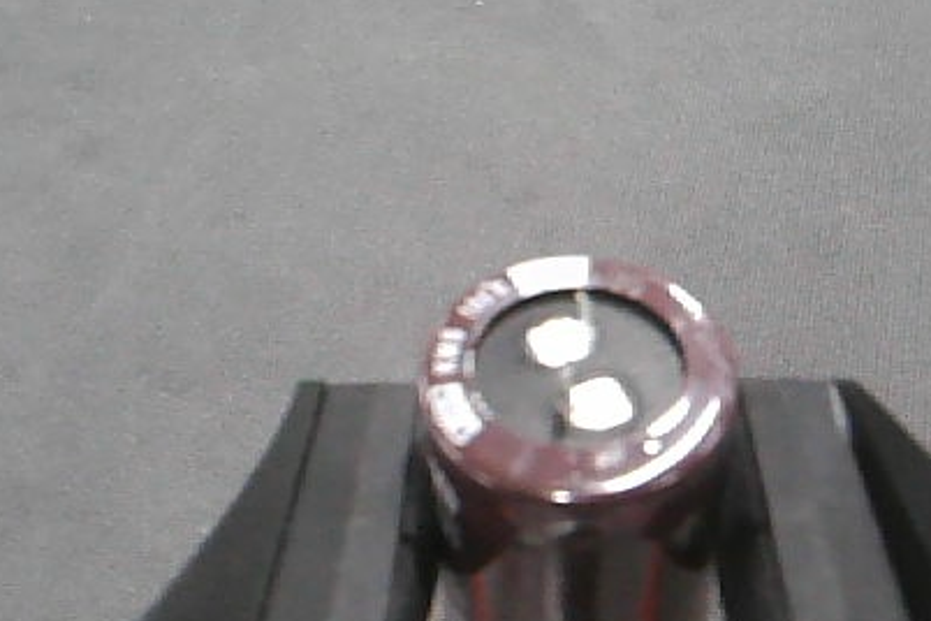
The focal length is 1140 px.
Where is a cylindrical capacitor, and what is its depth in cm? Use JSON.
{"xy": [580, 383], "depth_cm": 10.6}
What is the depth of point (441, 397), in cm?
10.3
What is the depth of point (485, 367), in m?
0.106
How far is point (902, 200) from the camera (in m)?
0.532
